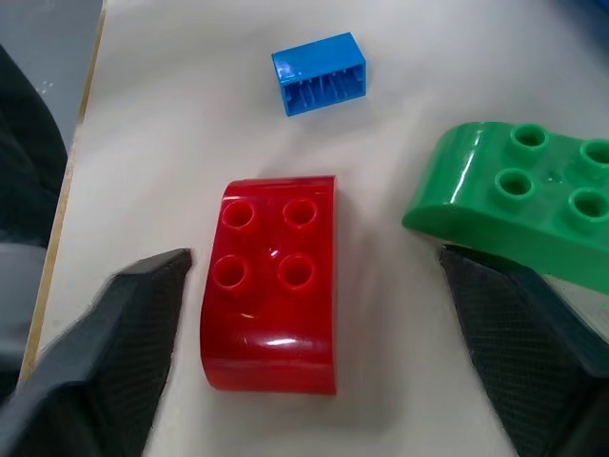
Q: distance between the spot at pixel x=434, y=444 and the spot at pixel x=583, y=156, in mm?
approx 73 mm

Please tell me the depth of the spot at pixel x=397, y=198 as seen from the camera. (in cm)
11.3 cm, roughly.

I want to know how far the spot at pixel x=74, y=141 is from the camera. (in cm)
Around 14.9 cm.

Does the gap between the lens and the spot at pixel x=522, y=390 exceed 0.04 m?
yes

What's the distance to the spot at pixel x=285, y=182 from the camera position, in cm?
Approximately 10.2 cm.

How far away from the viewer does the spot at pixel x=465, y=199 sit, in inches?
3.5 in from the camera.

